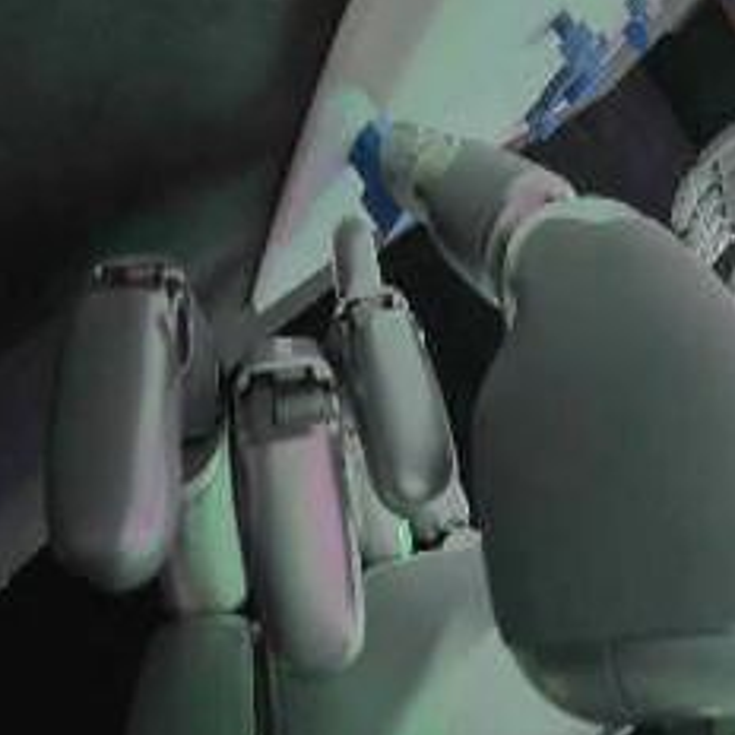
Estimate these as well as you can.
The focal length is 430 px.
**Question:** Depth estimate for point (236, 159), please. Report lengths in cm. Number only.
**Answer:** 10.4

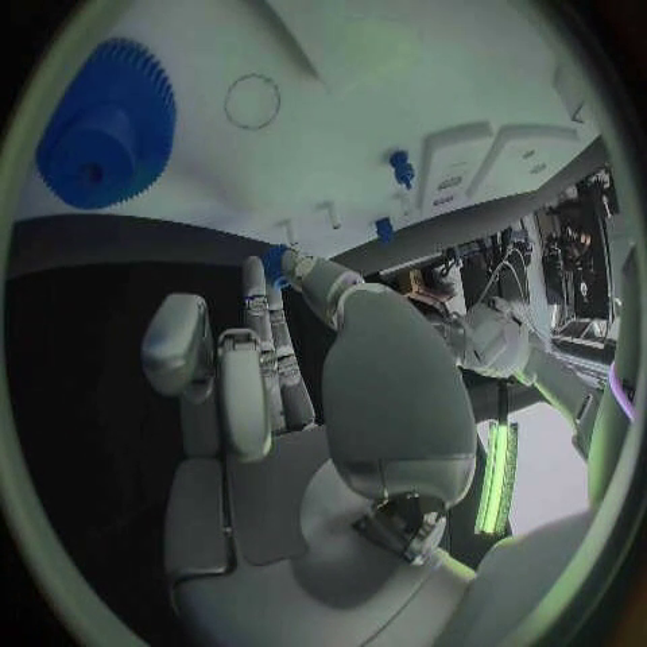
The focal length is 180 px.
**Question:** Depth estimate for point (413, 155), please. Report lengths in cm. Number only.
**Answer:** 10.3

